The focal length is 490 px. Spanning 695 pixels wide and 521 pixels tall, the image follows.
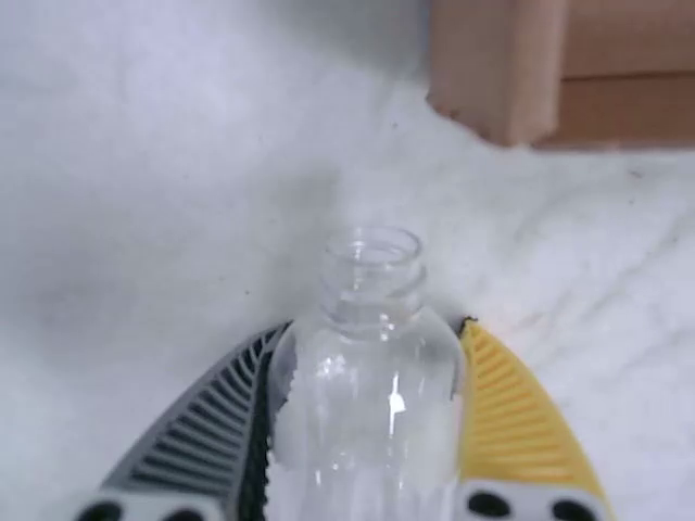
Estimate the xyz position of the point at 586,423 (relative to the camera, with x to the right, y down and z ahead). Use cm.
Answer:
(6.6, 4.5, 13.6)

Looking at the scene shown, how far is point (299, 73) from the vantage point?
0.10 meters

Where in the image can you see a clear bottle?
(375, 380)

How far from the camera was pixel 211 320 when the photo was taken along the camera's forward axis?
0.400 ft

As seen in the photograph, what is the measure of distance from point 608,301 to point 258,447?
92 millimetres

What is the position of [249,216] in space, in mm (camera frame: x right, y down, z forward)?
(-23, -10, 112)

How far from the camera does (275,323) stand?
123mm

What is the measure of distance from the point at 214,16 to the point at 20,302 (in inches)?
3.24

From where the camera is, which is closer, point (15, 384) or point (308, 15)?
point (308, 15)

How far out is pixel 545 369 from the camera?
0.423 ft

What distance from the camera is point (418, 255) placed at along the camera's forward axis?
4.58 inches

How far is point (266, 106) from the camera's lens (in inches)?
4.08

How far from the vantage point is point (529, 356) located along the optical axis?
0.417 ft

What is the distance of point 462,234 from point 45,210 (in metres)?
0.10

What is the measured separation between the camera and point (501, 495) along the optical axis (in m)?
0.09

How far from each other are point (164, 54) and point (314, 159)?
3.6cm
